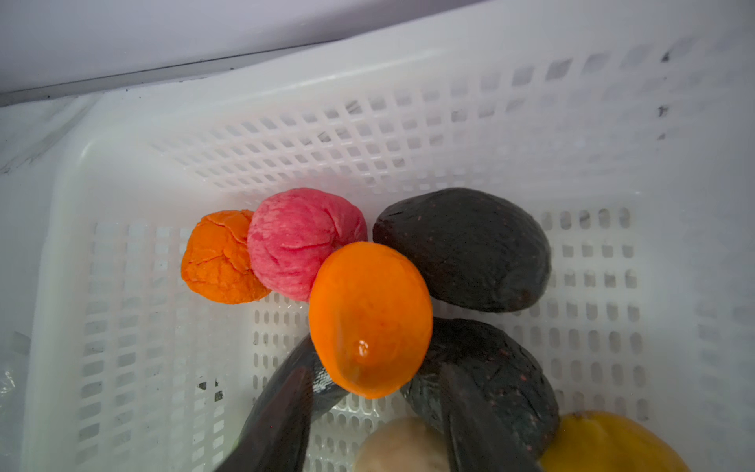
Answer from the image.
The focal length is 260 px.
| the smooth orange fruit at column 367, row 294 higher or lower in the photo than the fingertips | Higher. |
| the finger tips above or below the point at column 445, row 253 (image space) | Below. |
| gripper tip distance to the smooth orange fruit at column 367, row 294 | 0.028 m. |
